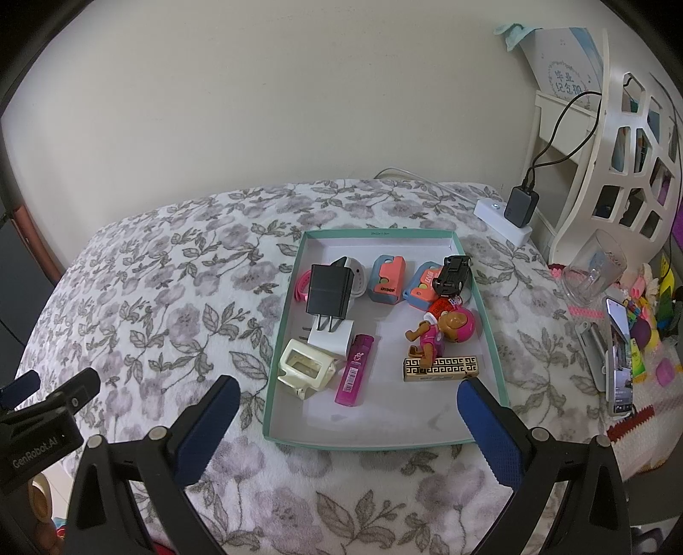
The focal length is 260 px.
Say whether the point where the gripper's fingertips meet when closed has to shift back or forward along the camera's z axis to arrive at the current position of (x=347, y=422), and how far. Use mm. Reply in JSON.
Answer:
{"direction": "forward", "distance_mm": 109}

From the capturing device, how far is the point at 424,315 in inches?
11.59

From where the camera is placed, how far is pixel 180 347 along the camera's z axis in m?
0.30

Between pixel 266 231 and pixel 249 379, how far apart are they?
0.28 metres

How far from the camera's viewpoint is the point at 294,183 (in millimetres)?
559

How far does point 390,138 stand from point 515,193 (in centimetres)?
30.1

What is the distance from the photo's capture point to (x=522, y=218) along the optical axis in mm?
360

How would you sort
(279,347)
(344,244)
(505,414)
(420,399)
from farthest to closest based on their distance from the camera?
(344,244)
(279,347)
(420,399)
(505,414)

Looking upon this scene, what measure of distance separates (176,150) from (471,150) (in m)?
0.74

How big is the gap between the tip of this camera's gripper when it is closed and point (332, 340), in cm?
13.8

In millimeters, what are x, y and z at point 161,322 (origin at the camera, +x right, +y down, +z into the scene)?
(-283, 34, 331)

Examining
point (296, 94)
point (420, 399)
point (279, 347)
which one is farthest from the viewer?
point (296, 94)

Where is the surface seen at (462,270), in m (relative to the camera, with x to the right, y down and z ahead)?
(0.142, -0.037, 0.298)

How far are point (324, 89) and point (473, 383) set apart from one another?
586 mm

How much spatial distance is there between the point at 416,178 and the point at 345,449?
1.906 ft

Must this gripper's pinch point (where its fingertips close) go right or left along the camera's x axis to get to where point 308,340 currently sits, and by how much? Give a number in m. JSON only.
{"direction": "left", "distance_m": 0.040}

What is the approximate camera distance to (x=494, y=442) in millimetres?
72

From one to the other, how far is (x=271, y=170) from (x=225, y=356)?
18.63 inches

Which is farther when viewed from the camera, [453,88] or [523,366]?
[453,88]

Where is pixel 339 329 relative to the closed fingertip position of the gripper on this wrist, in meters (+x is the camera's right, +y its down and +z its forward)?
(-0.008, -0.007, 0.144)

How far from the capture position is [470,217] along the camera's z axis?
1.451ft

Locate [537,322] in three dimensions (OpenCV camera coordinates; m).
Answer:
(0.262, 0.030, 0.291)

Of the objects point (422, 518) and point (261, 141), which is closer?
point (422, 518)

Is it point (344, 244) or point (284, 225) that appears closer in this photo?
point (344, 244)

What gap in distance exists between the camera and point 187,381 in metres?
0.27

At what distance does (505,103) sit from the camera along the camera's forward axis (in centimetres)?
38.6

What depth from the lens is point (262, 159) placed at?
0.54 m
